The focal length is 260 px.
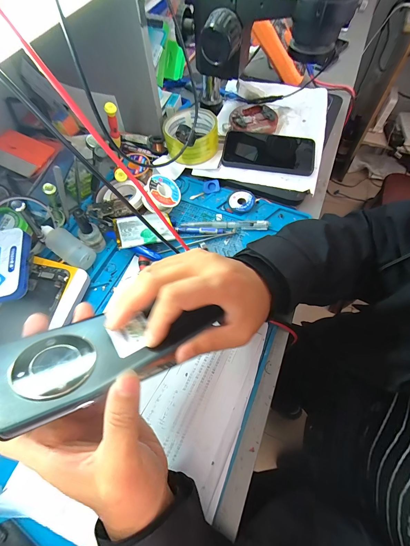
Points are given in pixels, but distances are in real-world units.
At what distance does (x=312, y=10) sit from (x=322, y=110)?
0.198 meters

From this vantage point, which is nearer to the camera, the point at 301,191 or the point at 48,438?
the point at 48,438

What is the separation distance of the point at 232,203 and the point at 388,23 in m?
1.361

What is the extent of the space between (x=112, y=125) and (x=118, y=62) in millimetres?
101

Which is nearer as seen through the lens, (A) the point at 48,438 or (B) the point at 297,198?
(A) the point at 48,438

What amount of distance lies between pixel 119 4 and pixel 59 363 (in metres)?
0.421

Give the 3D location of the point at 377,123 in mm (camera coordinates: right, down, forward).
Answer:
(909, -785, 1361)

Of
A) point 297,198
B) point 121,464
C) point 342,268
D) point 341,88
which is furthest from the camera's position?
point 341,88

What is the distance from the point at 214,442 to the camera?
0.275 m

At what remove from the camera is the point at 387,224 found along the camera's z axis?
0.309m

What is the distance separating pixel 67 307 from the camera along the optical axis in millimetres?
331

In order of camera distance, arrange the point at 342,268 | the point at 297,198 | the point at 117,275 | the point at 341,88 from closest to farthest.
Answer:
the point at 342,268 < the point at 117,275 < the point at 297,198 < the point at 341,88

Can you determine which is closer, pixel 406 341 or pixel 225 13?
pixel 406 341

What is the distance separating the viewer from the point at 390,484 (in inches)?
9.39

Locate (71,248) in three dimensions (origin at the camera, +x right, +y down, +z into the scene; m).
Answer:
(-0.187, -0.035, 0.362)

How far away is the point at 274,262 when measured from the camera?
253 millimetres

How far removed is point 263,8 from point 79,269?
1.388ft

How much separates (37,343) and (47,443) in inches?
2.66

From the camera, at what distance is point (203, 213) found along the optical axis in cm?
42.4

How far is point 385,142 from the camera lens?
136.8 cm

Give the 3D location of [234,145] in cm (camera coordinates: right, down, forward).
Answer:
(6.9, -30.0, 60.7)

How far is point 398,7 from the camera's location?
1.081 m

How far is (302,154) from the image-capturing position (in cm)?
56.0
